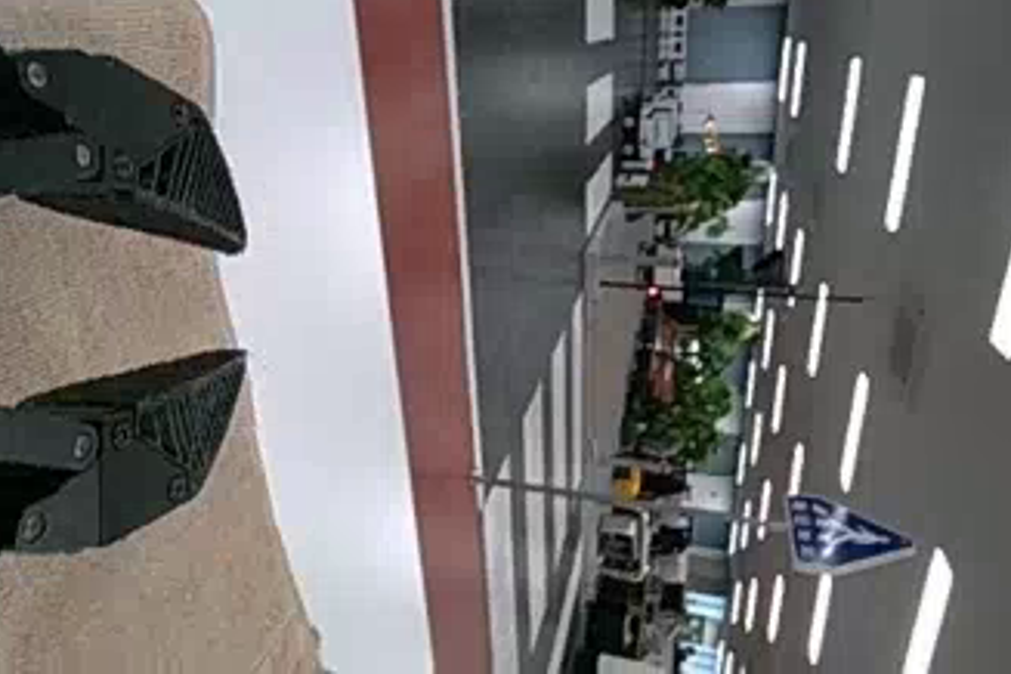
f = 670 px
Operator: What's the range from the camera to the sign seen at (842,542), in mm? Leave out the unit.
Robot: 2856
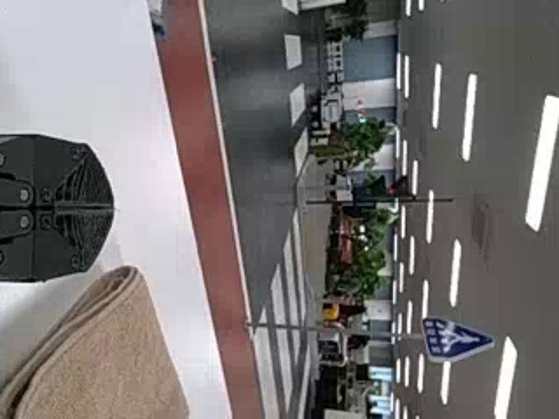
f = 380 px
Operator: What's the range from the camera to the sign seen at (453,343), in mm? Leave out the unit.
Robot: 2907
